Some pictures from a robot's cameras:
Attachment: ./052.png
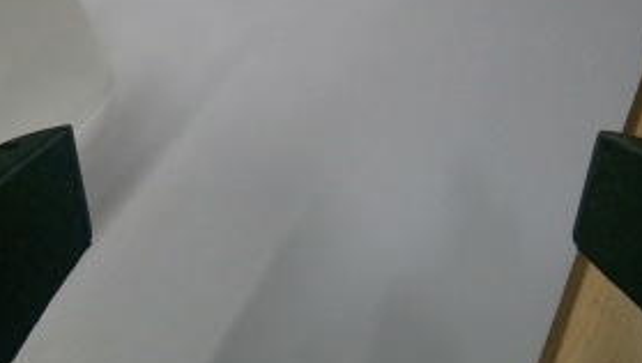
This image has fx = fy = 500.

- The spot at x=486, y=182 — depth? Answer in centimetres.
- 15.2cm
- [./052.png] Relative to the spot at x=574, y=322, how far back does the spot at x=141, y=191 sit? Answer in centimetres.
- 3.3cm
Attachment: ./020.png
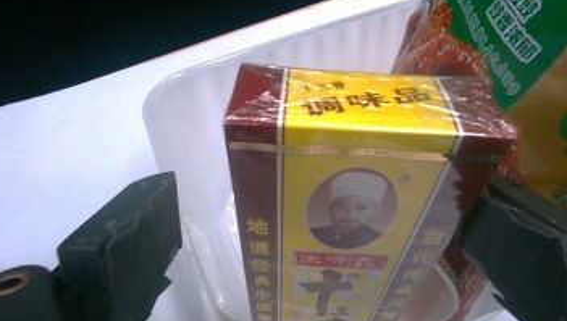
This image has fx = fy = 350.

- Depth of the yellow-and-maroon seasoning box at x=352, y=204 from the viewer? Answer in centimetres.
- 7.4cm
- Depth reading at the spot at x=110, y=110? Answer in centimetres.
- 30.6cm
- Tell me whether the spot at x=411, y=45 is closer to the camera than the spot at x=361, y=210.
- No
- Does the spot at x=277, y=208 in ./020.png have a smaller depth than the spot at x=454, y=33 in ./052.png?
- Yes
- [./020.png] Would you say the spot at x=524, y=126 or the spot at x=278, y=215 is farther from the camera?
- The spot at x=524, y=126
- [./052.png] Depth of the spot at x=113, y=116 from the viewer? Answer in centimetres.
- 18.3cm
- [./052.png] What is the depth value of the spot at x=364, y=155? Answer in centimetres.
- 16.2cm
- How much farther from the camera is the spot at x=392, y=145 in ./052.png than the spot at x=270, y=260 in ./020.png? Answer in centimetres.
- 6.0cm
